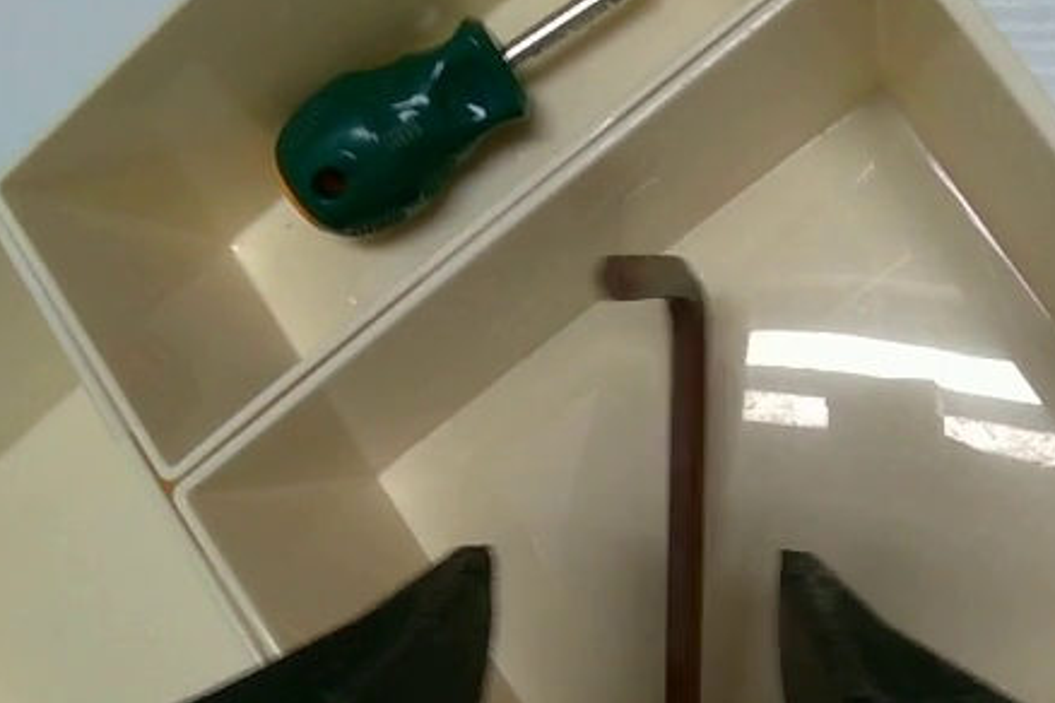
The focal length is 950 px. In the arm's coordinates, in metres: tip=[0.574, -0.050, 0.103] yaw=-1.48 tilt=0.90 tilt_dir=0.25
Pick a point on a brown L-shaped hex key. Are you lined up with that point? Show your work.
Brown L-shaped hex key: at (627, 275)
Spot straight below the gripper: (713, 532)
Error right in the picture ≈ -0.017 m
Error up in the picture ≈ 0.060 m
Picture right, in the arm's axes = (cos(yaw), sin(yaw)) = (cos(-1.48), sin(-1.48)) = (0.091, -0.996)
Picture up, in the arm's axes = (-sin(yaw), cos(yaw)) = (0.996, 0.091)
Move = error right · picture right + error up · picture up = -0.017 · (0.091, -0.996) + 0.060 · (0.996, 0.091) = (0.058, 0.022) m
Target = tip + move = (0.574, -0.050) + (0.058, 0.022) = (0.632, -0.028) m
Distance to move = √(0.058² + 0.022²) = 0.062 m
Lined up (within 0.02 m)? 0.062 ≥ 0.02, so no
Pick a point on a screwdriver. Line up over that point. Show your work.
Screwdriver: at (376, 143)
Spot straight below the gripper: (713, 532)
Error right in the picture ≈ -0.071 m
Error up in the picture ≈ 0.089 m
Picture right, in the arm's axes = (cos(yaw), sin(yaw)) = (cos(-1.48), sin(-1.48)) = (0.091, -0.996)
Picture up, in the arm's axes = (-sin(yaw), cos(yaw)) = (0.996, 0.091)
Move = error right · picture right + error up · picture up = -0.071 · (0.091, -0.996) + 0.089 · (0.996, 0.091) = (0.082, 0.079) m
Target = tip + move = (0.574, -0.050) + (0.082, 0.079) = (0.656, 0.029) m
Distance to move = √(0.082² + 0.079²) = 0.114 m
Lined up before moving (within 0.02 m)? 0.114 ≥ 0.02, so no
